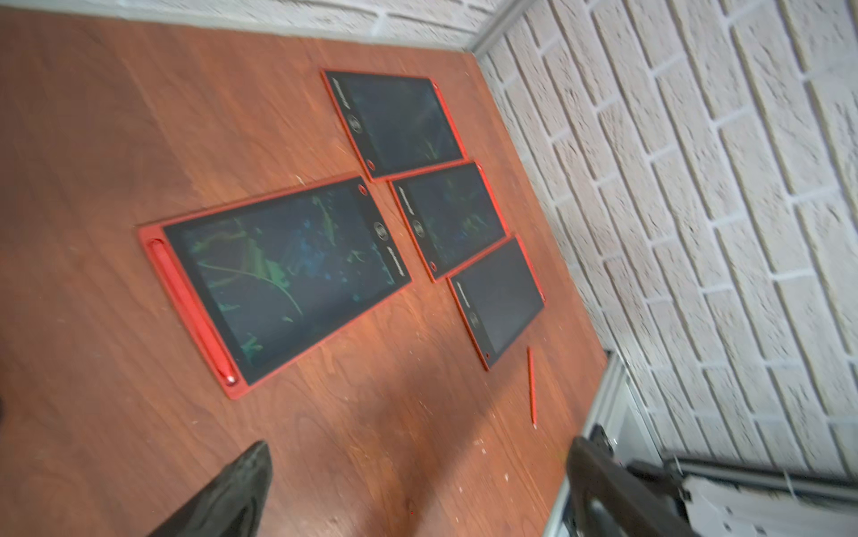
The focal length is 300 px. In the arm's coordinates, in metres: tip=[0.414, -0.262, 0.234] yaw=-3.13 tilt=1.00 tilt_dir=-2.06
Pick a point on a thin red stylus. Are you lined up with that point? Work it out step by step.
Thin red stylus: pixel (532, 386)
Where the gripper would land if it went straight down: (274, 415)
Error right in the picture: about 0.378 m
Error up in the picture: about 0.028 m
Picture right, in the arm's axes = (cos(yaw), sin(yaw)) = (cos(-3.13), sin(-3.13)) = (-1.000, -0.012)
Picture up, in the arm's axes = (-sin(yaw), cos(yaw)) = (0.012, -1.000)
Move = error right * picture right + error up * picture up = 0.378 * (-1.000, -0.012) + 0.028 * (0.012, -1.000) = (-0.378, -0.033) m
Goal = tip + move = (0.414, -0.262) + (-0.378, -0.033) = (0.036, -0.295) m
Length of the move = sqrt((-0.378)^2 + (-0.033)^2) = 0.379 m
Lined up (within 0.02 m)? 0.379 >= 0.02, so no
